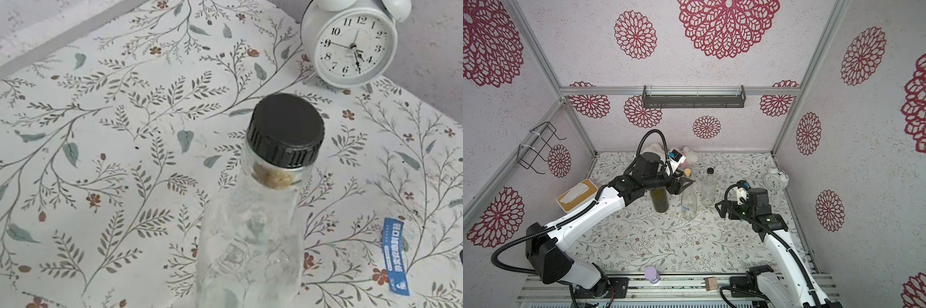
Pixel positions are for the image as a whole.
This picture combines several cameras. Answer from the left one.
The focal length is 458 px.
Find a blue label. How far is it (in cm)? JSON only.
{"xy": [395, 254], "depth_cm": 46.3}
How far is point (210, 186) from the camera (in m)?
0.471
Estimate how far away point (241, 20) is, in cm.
63.6
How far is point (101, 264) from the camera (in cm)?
40.5
